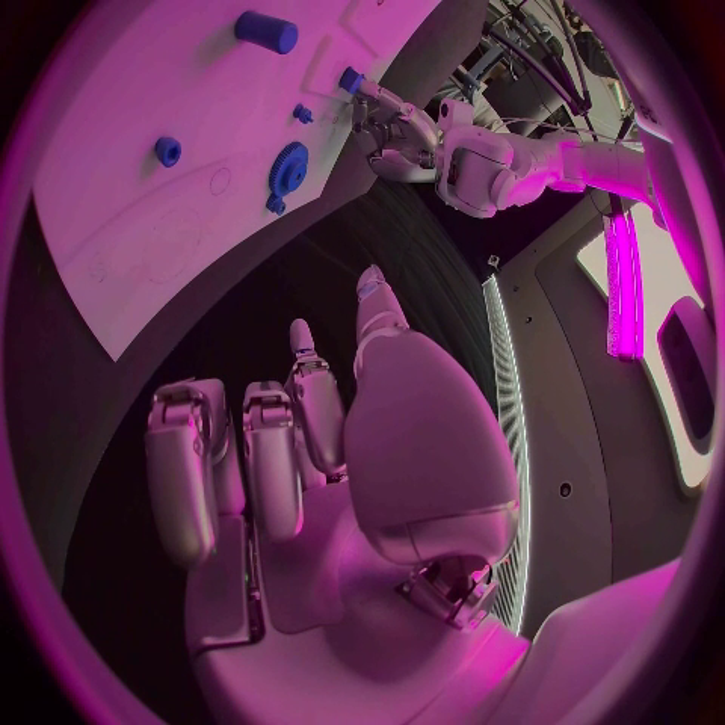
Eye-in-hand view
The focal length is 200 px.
which farther the surface at (207, 206) or the surface at (272, 156) ... surface at (272, 156)
distance the surface at (216, 243) to the surface at (189, 231) (inches) ... 1.9
the surface at (189, 231) compared to the surface at (240, 224), nearer ... surface at (189, 231)
depth reading for the surface at (216, 243) (inches) ... 7.4
range to the surface at (212, 228) (inches) ... 6.6
dist the surface at (272, 156) to the surface at (240, 224) (inches) ... 3.0
the surface at (212, 228) to the surface at (207, 206) dist (inches) ... 1.0
